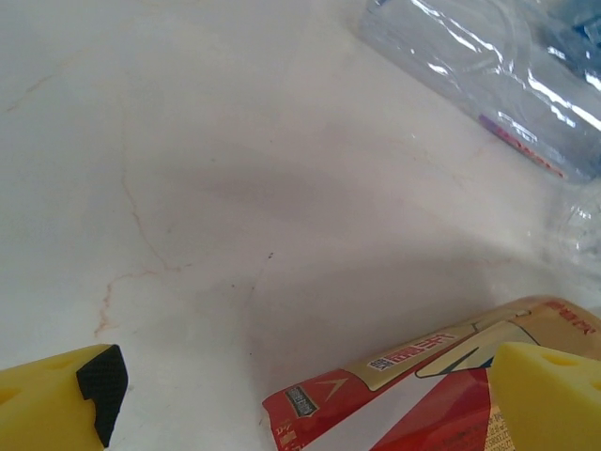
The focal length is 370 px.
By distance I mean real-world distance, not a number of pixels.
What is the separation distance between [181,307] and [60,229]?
0.210 ft

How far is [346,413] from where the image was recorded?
4.69 inches

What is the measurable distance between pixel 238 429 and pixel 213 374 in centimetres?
2.6

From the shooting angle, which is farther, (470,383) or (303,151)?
(303,151)

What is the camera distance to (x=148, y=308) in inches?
6.45

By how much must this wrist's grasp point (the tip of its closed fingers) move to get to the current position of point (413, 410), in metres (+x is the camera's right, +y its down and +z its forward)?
(0.035, 0.025, 0.026)

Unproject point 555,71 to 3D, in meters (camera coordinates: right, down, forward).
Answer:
(0.162, -0.098, 0.233)

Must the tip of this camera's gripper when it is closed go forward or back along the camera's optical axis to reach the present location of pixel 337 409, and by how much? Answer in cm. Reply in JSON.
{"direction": "forward", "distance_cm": 2.8}

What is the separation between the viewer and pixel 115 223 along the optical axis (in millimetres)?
168

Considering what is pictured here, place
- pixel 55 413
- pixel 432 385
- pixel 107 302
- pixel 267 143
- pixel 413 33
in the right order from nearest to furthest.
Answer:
pixel 55 413 < pixel 432 385 < pixel 107 302 < pixel 267 143 < pixel 413 33

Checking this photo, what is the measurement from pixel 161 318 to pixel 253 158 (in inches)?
3.45

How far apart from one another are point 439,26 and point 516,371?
216 mm

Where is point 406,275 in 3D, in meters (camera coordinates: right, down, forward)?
(0.054, 0.026, 0.191)

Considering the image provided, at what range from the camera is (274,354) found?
17.0 cm

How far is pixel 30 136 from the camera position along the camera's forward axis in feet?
0.552

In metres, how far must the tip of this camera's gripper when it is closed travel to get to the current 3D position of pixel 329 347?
0.087

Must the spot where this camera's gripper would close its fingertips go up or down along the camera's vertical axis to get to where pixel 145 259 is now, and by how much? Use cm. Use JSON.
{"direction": "up", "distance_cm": 1.9}

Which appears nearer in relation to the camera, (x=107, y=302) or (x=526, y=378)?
(x=526, y=378)

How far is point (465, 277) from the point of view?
0.197 meters

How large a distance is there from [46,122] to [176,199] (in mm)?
70

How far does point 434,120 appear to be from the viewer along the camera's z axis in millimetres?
213

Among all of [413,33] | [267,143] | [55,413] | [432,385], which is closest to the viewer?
[55,413]

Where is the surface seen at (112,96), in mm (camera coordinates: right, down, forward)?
(-92, -63, 179)

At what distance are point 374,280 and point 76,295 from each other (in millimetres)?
137

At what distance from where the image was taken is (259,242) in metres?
0.179

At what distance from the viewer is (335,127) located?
199 millimetres

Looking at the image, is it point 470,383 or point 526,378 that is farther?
point 470,383
